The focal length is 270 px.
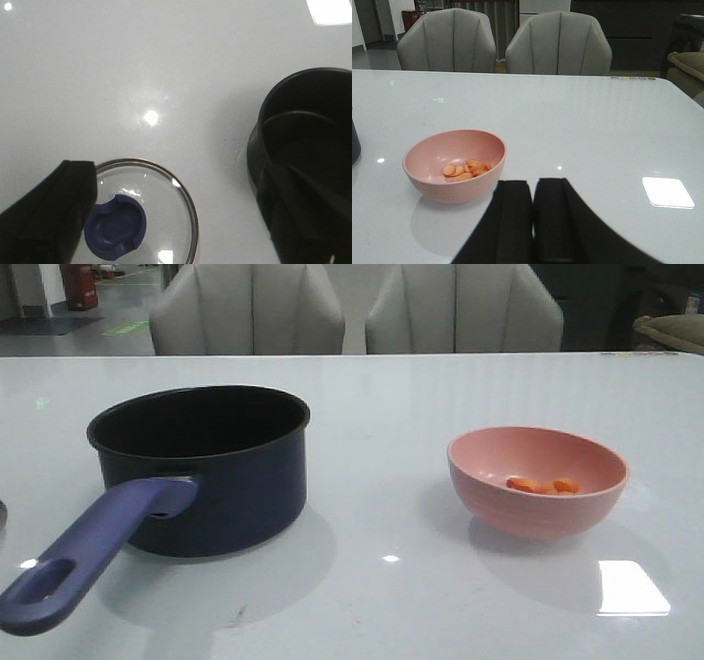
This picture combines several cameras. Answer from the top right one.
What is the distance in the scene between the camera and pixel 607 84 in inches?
32.05

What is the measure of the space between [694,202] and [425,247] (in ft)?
1.137

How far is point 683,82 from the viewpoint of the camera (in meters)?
1.393

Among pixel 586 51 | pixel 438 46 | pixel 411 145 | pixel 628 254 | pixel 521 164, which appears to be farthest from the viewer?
pixel 438 46

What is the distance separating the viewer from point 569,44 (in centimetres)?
127.7

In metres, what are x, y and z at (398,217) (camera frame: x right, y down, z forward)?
(-0.160, 0.114, 0.343)

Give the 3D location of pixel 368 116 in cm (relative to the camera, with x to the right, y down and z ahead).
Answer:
(-35.1, -2.0, 60.6)

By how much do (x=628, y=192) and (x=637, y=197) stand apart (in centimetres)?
1.4

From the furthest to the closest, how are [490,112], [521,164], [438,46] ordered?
1. [438,46]
2. [490,112]
3. [521,164]

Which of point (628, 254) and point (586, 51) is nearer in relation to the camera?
point (628, 254)

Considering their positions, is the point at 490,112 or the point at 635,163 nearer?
the point at 635,163

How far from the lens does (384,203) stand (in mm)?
364

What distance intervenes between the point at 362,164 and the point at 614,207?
0.393 meters

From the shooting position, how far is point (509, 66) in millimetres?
1249

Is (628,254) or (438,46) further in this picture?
(438,46)

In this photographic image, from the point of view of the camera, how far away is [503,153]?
38.6cm

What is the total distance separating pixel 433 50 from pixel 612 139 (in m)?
1.128

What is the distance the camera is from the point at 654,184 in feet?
1.319

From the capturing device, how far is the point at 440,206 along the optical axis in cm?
35.8

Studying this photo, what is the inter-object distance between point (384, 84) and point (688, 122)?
2.653 feet

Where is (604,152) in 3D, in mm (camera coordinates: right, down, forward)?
(138, 48, 479)

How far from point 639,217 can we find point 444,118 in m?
0.434

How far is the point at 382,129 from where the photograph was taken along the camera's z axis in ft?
1.808
